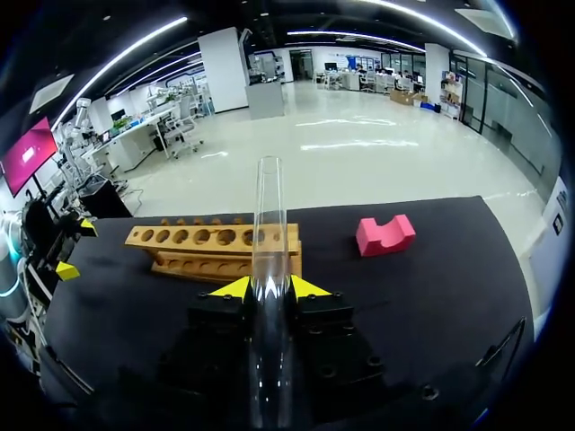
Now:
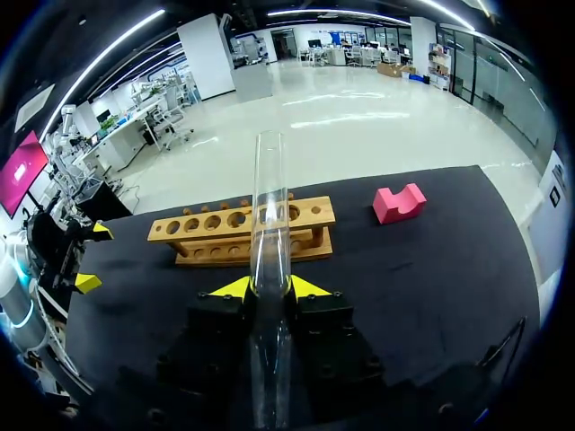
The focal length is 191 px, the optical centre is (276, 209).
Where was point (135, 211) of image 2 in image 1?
[135, 214]
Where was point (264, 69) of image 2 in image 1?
[279, 88]
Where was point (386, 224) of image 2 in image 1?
[367, 258]
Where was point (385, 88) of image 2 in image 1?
[396, 115]
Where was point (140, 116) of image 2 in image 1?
[153, 121]
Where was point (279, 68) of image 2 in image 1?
[295, 89]
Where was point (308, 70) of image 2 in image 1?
[322, 93]
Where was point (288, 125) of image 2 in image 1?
[298, 146]
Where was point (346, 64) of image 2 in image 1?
[360, 89]
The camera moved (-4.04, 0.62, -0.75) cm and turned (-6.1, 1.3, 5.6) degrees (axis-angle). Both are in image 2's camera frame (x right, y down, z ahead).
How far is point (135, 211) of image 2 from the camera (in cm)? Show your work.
In image 1: (135, 214)
Lens distortion: too large to triangulate
Depth by eye ~ 168.2 cm
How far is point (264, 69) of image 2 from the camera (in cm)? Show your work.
In image 1: (279, 88)
Lens distortion: too large to triangulate
Depth by eye ~ 278.4 cm
